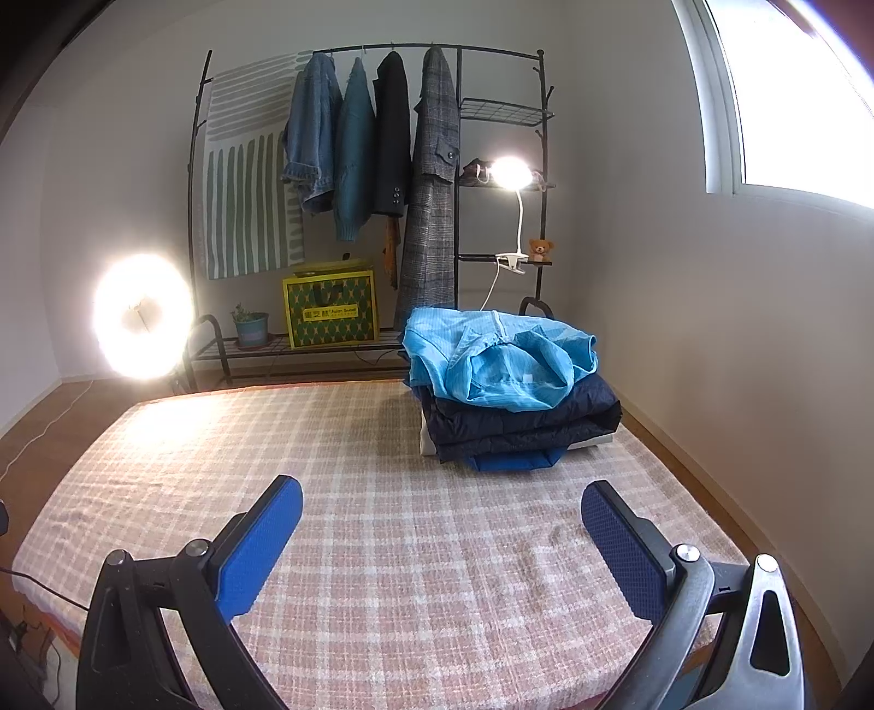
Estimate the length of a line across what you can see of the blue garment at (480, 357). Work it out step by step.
Physical span ≈ 26.7 cm
Edges: (404, 347), (590, 373)
Apparent span = sqrt((590 - 404)^2 + (373 - 347)^2) = 188 px
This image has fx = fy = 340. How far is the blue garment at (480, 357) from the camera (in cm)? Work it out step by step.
Distance = focal length * physical span / apparent span = 340 * 26.7 / 188 = 48.3 cm
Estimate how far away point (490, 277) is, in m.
1.63
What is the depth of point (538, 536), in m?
0.35
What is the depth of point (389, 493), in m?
0.42
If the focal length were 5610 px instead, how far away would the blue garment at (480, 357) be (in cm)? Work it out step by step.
Distance = focal length * physical span / apparent span = 5610 * 26.7 / 188 = 796.7 cm
